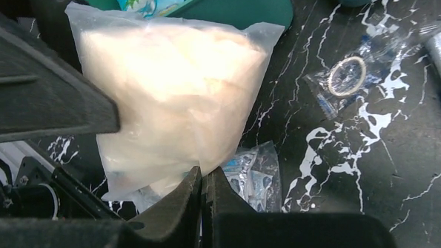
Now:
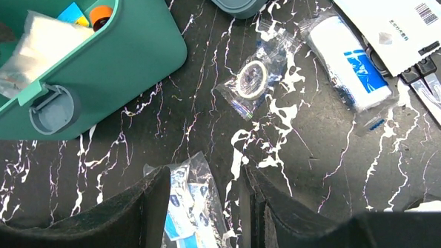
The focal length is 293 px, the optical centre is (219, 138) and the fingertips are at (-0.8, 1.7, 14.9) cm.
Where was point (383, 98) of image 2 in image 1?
out of view
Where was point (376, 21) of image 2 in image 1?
out of view
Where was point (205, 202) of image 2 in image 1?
[266, 194]
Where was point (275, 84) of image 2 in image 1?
[371, 86]
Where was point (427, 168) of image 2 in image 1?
out of view
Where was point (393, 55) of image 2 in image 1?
out of view
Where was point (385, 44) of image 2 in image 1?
out of view
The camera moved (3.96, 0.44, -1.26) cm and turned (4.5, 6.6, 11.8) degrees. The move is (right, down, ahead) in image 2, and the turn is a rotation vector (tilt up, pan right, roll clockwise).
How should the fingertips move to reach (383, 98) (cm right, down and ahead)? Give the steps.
In image 1: out of view, so can't triangulate
Depth by eye: about 23.0 cm
Right of the camera = (x - centre x) * depth / focal length = (383 - 219) * 23.0 / 293 = 12.9 cm
Down from the camera = (y - centre y) * depth / focal length = (98 - 138) * 23.0 / 293 = -3.1 cm
Offset = (right, down, depth) - fingertips = (12.9, -3.1, 23.0) - (-0.8, 1.7, 14.9) = (13.7, -4.8, 8.1) cm
Is that point where the fingertips would close? no
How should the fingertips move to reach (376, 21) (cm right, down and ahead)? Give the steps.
In image 1: out of view, so can't triangulate
Depth by eye: about 24.9 cm
Right of the camera: about 13.5 cm
Down from the camera: about -10.1 cm
Offset = (right, down, depth) - fingertips = (13.5, -10.1, 24.9) - (-0.8, 1.7, 14.9) = (14.3, -11.8, 10.0) cm
Is that point where the fingertips would close? no
